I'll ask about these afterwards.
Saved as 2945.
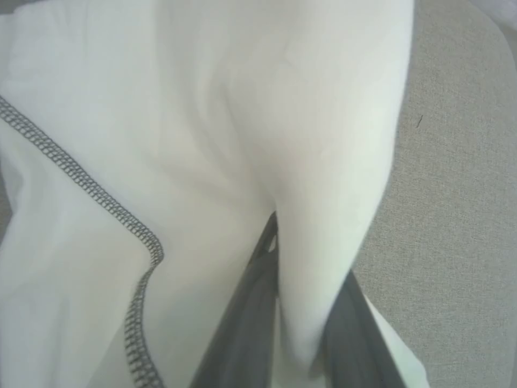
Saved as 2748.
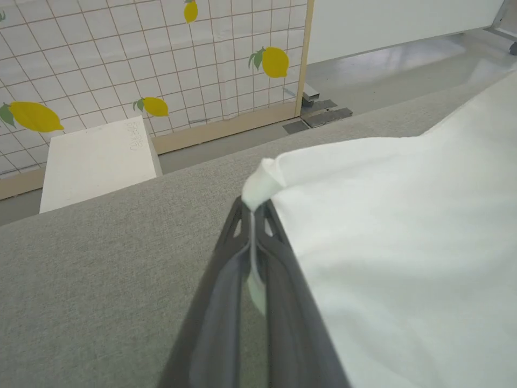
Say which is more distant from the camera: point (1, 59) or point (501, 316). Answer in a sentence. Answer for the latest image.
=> Between point (1, 59) and point (501, 316), the object deeper in the scene is point (1, 59).
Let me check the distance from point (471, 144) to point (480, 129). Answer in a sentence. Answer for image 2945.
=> Between point (471, 144) and point (480, 129), the distance is 2.3 cm.
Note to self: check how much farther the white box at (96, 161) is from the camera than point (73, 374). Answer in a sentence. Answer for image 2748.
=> The offset in depth of the white box at (96, 161) relative to point (73, 374) is 41.5 cm.
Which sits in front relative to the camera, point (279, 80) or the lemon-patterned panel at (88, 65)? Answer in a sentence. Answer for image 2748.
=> Point (279, 80) and the lemon-patterned panel at (88, 65) differ in depth, and the closer of them is the lemon-patterned panel at (88, 65).
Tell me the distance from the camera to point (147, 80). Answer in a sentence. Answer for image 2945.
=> Measured from the camera, point (147, 80) is 15.1 cm away.
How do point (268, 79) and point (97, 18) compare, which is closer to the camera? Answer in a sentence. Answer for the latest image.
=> In the comparison between point (268, 79) and point (97, 18), the closer to the camera is point (97, 18).
